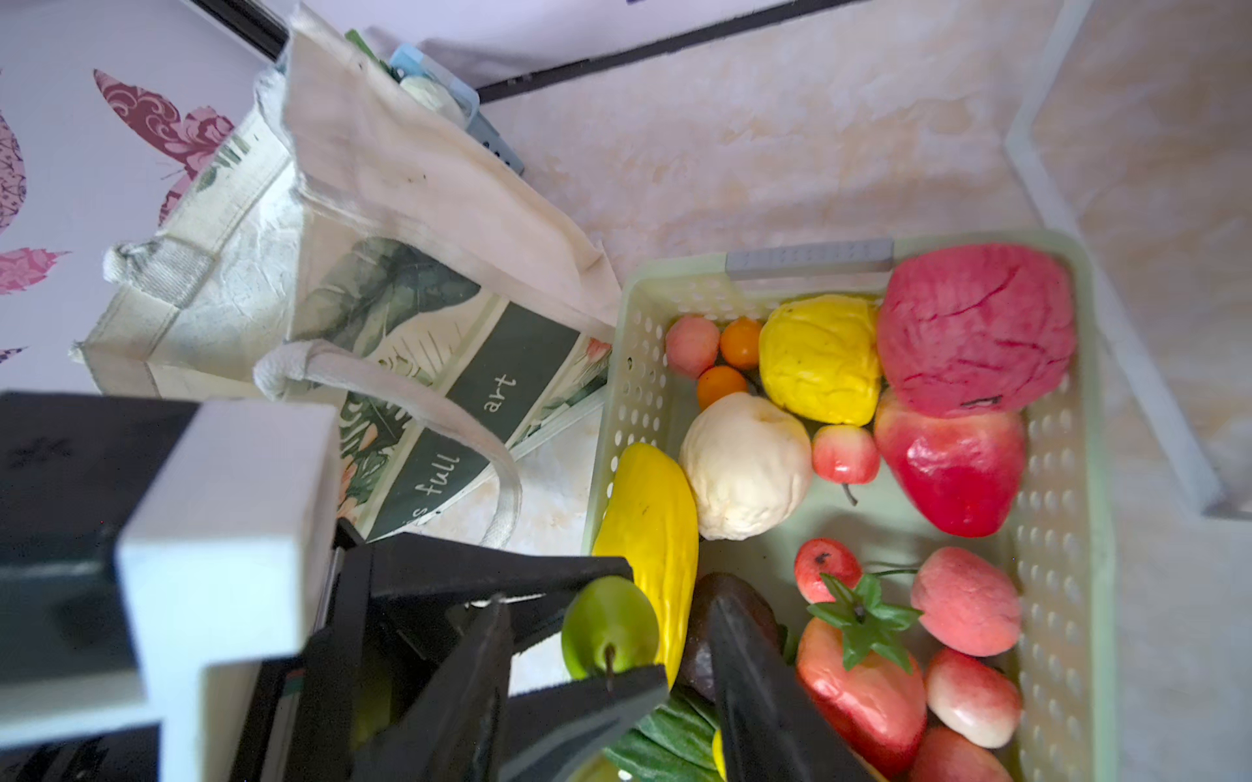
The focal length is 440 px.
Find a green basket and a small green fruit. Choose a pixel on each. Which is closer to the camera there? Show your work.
Green basket: pixel (1054, 541), depth: about 17.9 cm
Small green fruit: pixel (610, 631), depth: about 12.7 cm
Comparison: 12.7 < 17.9
Closer to the camera: small green fruit
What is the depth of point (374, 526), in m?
0.292
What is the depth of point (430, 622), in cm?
13.6
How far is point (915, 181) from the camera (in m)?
0.283
